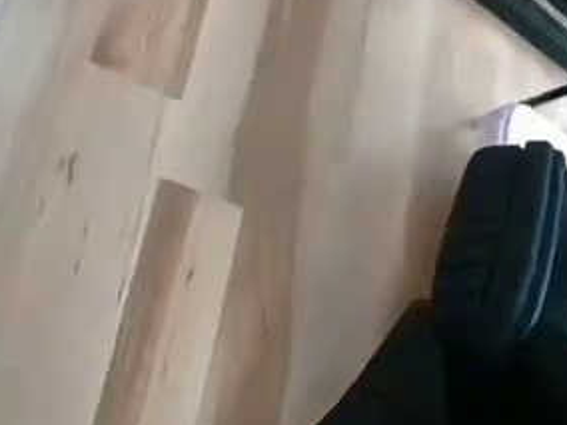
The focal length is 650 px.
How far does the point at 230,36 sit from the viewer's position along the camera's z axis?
1.150ft

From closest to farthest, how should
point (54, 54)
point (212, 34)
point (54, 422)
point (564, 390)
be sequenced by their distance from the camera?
point (564, 390) → point (54, 422) → point (54, 54) → point (212, 34)

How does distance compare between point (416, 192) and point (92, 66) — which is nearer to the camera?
point (92, 66)

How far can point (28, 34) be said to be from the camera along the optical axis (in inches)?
11.69

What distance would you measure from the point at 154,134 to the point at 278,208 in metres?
0.072

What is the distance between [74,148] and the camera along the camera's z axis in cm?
29.8

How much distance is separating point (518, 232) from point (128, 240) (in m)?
0.226

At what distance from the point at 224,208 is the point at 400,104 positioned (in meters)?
0.146

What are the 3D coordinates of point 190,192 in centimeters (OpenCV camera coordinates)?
(-4.2, -0.9, 32.3)

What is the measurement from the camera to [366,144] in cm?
38.8

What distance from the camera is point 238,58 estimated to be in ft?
1.149

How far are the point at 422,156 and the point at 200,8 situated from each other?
0.162 meters

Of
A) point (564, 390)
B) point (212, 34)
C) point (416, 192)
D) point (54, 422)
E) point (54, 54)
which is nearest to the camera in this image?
point (564, 390)

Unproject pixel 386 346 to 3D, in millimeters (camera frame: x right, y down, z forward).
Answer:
(14, 18, 87)

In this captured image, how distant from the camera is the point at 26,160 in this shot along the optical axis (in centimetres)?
28.7

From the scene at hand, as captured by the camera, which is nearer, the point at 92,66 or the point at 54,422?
the point at 54,422

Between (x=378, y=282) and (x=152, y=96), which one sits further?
(x=378, y=282)

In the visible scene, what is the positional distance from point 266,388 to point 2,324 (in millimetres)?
119

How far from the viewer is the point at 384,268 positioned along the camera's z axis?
378mm

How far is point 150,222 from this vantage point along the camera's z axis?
1.015 ft

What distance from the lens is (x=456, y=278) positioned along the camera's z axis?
0.097 metres

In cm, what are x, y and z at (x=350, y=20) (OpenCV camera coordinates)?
(4.2, -11.8, 39.9)
